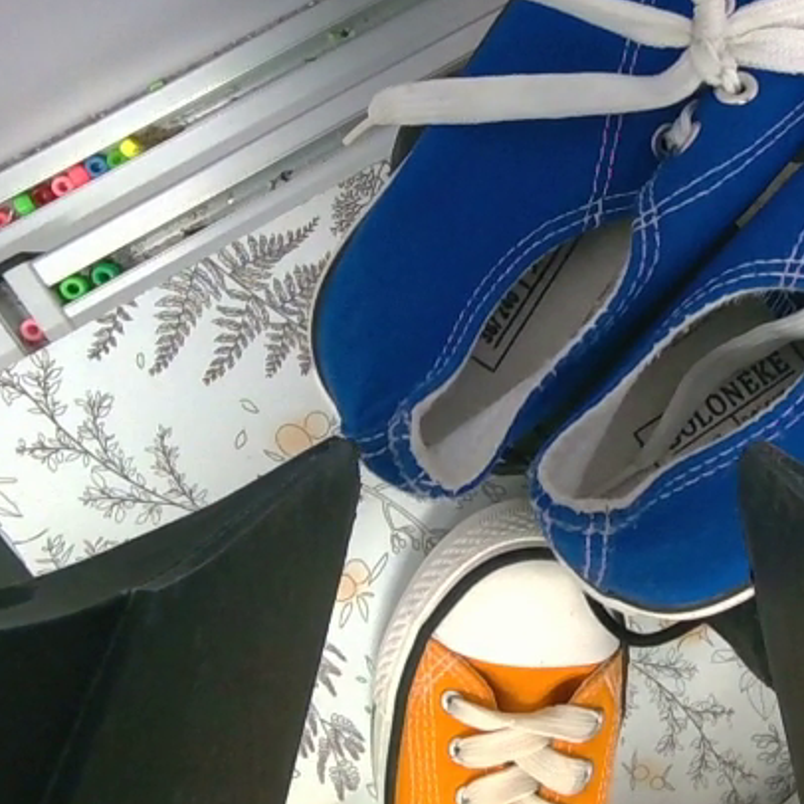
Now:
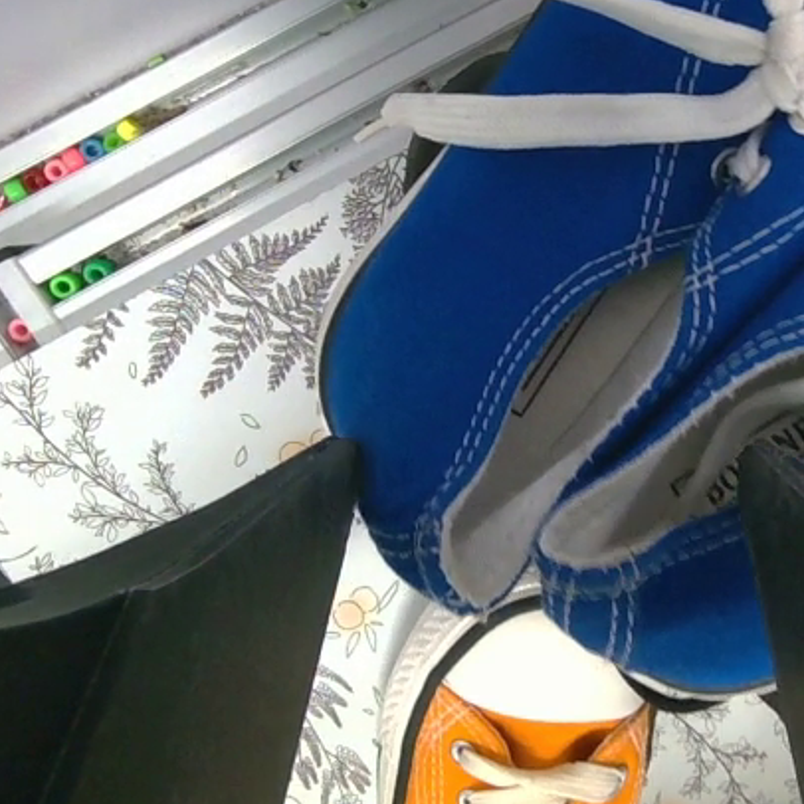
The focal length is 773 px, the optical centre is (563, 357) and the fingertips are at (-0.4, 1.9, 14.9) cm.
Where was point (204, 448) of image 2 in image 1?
[207, 432]
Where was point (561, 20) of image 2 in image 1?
[522, 15]
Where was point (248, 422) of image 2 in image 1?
[247, 407]
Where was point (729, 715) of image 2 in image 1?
[697, 674]
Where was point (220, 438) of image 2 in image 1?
[222, 422]
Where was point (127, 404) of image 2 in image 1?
[135, 392]
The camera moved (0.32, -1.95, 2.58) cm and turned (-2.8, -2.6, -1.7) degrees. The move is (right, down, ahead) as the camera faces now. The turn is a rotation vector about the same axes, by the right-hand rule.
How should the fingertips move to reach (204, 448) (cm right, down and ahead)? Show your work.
In image 1: (207, 432)
Lens distortion: small
Without the rotation = (207, 432) rotated by (2.8, 2.6, 1.7) degrees = (248, 383)
Shift in y = 383 - 448 = -65 px
Pixels from centre = 383 - 357 = 26 px
Depth = (focal length · move down - pixels from centre · move ahead) / shift = (773 · (-1.95) - 26 · 2.58) / (-65) = (-1507.35 - 67.08) / (-65) = -1574.43 / (-65) = 24.2 cm
Right of the camera = (x - centre x) · depth / focal length = (204 - 563) · 24.2 / 773 = -11.2 cm
Down from the camera = (y - centre y) · depth / focal length = (448 - 357) · 24.2 / 773 = 2.8 cm
From the fingertips = (right, down, depth) - fingertips = (-11.2, 2.8, 24.2) - (-0.4, 1.9, 14.9) = (-10.8, 0.9, 9.3) cm
Between the fingers? no
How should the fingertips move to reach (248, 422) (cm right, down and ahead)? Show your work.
In image 1: (247, 407)
Lens distortion: small
Without the rotation = (247, 407) rotated by (2.8, 2.6, 1.7) degrees = (287, 360)
Shift in y = 360 - 422 = -62 px
Pixels from centre = 360 - 357 = 3 px
Depth = (focal length · move down - pixels from centre · move ahead) / shift = (773 · (-1.95) - 3 · 2.58) / (-62) = (-1507.35 - 7.74) / (-62) = -1515.09 / (-62) = 24.4 cm
Right of the camera = (x - centre x) · depth / focal length = (248 - 563) · 24.4 / 773 = -9.9 cm
Down from the camera = (y - centre y) · depth / focal length = (422 - 357) · 24.4 / 773 = 2.1 cm
From the fingertips = (right, down, depth) - fingertips = (-9.9, 2.1, 24.4) - (-0.4, 1.9, 14.9) = (-9.5, 0.2, 9.5) cm
Between the fingers? no
